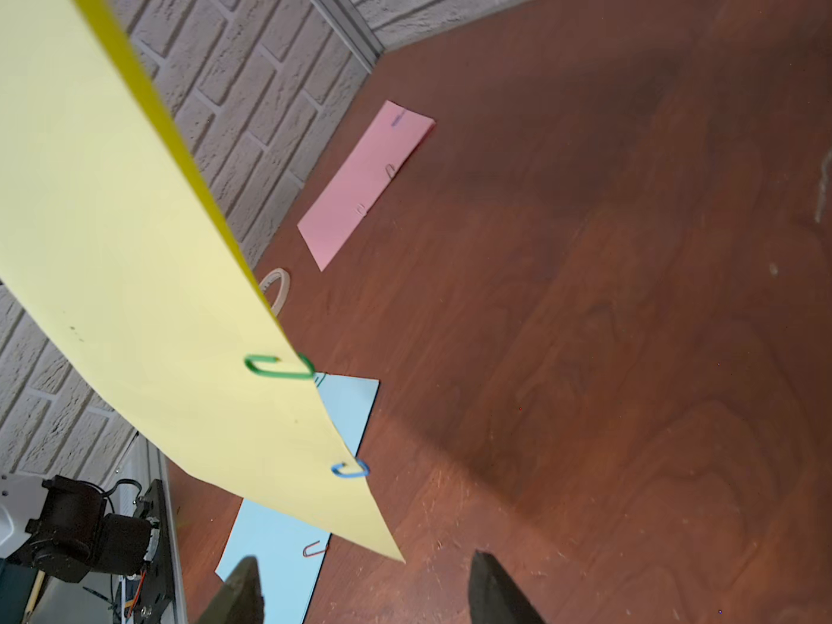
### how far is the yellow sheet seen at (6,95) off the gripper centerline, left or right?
left: 0.06 m

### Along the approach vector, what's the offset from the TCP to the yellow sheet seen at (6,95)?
0.01 m

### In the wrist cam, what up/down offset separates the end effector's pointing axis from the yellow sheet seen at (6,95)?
up: 0.09 m

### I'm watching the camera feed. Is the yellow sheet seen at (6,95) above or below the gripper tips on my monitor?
above

